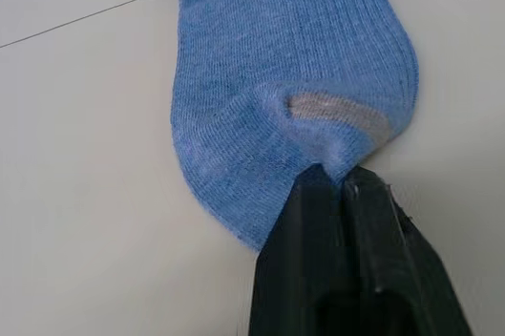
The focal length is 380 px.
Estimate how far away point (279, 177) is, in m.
0.099
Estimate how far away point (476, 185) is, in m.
0.094
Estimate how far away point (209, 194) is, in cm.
10.3
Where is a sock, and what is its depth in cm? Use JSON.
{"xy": [297, 65], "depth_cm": 11.8}
